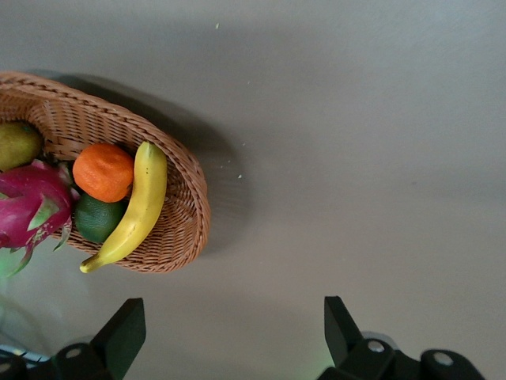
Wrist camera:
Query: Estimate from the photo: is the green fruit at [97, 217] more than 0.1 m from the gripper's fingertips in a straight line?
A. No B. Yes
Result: B.
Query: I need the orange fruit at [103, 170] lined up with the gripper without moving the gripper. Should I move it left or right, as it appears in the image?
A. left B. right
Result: B.
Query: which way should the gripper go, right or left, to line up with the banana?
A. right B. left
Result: B.
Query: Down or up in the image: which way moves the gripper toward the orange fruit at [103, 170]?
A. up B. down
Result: A.
